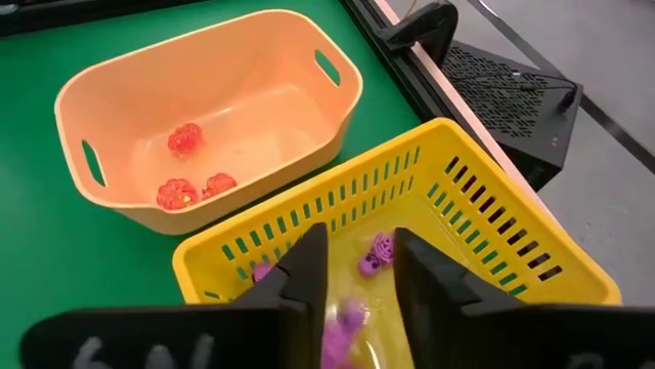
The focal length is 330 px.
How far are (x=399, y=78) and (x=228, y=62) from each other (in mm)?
134

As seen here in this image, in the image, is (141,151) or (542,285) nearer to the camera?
(542,285)

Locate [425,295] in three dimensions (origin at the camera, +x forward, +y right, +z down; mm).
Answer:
(76, 22, 25)

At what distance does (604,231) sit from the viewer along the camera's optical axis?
1089 millimetres

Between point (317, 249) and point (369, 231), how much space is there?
0.126 meters

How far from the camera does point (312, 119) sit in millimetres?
255

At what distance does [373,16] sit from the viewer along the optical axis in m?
0.308

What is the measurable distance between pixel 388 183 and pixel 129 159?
0.169m

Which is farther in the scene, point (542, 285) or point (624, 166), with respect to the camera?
point (624, 166)

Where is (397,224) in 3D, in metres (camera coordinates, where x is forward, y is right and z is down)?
(0.209, 0.043, 0.025)

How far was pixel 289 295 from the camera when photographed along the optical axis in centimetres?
6.3

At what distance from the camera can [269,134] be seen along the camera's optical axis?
0.248m

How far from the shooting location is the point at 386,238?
0.669ft

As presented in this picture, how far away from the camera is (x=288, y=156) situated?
0.238m

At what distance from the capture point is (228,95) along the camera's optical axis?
24.7 centimetres

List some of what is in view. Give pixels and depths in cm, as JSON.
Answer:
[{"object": "peach bin", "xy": [206, 63], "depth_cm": 22.1}, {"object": "yellow basket", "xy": [491, 220], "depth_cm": 17.7}]

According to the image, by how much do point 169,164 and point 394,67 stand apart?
19.1 cm
